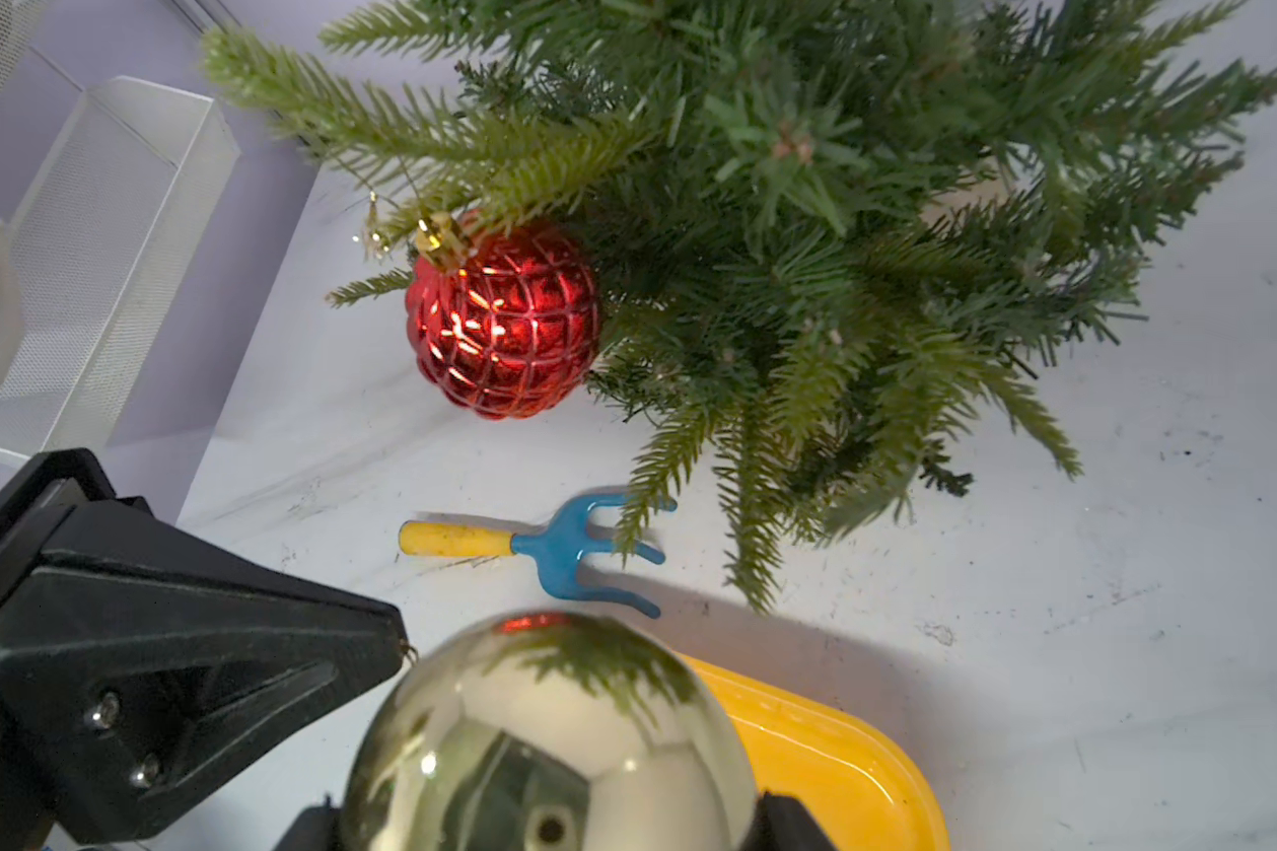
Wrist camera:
Q: Could you tell me the width of the red faceted bauble seen at (x=498, y=314)? Roughly is fine.
A: 5 centimeters
Q: Estimate, in the real 3D scene, the distance from the yellow handle seen at (x=424, y=538) to the red faceted bauble seen at (x=498, y=314). Roughly is fine.
A: 37 centimeters
Q: What's the camera depth reading for the red faceted bauble seen at (x=498, y=314)? Roughly is fine.
A: 18 centimeters
